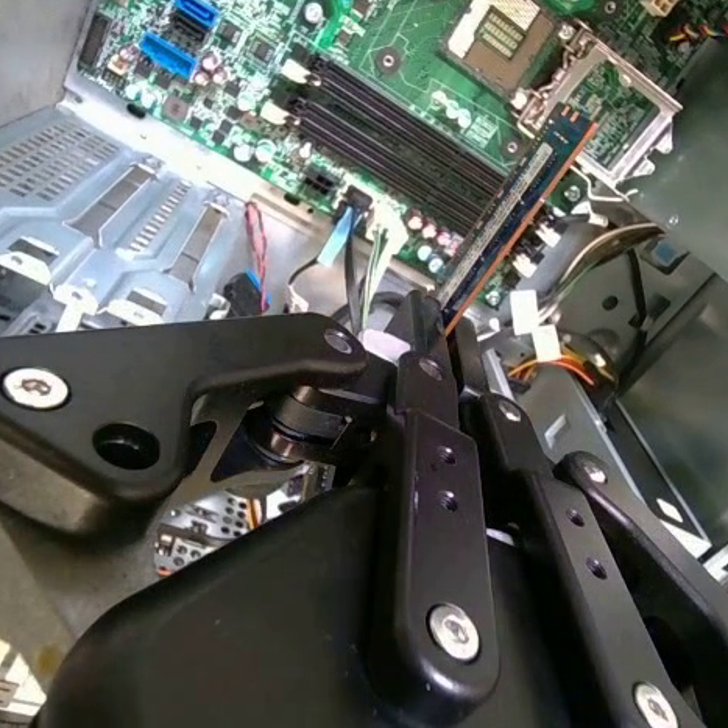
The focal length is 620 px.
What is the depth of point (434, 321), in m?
0.143
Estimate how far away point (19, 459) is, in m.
0.061
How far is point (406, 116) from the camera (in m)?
0.299
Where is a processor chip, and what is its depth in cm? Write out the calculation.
Position in the image: (504, 30)
Edge pixels: (465, 11), (535, 58)
Apparent span = √((535 − 465)² + (58 − 11)²) = 84 px
Actual span ≈ 4.0 cm
Distance = focal length × actual span / apparent span = 620 × 4.0 / 84 = 29.5 cm
